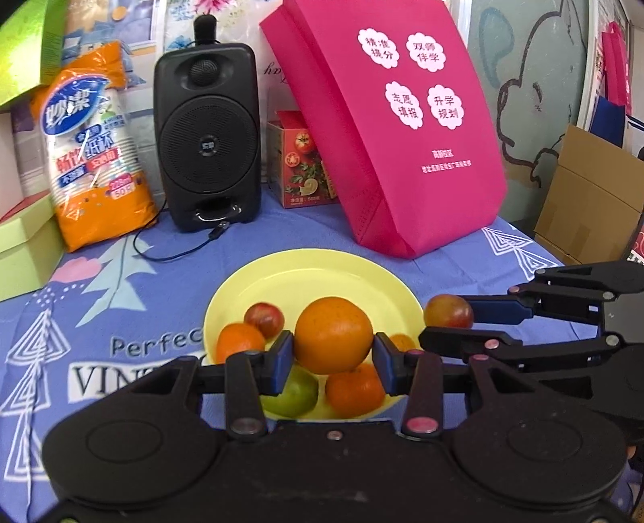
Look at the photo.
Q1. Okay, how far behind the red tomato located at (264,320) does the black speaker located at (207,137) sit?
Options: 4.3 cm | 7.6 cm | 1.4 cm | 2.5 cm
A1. 7.6 cm

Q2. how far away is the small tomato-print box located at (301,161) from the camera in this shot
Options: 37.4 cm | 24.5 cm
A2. 37.4 cm

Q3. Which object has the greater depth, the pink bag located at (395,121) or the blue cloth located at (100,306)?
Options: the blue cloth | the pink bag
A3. the pink bag

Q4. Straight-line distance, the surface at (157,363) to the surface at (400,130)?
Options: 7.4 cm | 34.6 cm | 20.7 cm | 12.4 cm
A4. 34.6 cm

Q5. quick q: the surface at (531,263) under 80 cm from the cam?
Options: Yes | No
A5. Yes

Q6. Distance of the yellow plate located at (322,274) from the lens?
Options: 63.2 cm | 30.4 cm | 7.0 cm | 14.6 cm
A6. 30.4 cm

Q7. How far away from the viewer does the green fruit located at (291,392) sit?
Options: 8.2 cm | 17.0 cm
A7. 17.0 cm

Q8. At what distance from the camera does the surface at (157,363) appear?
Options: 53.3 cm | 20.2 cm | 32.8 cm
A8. 20.2 cm

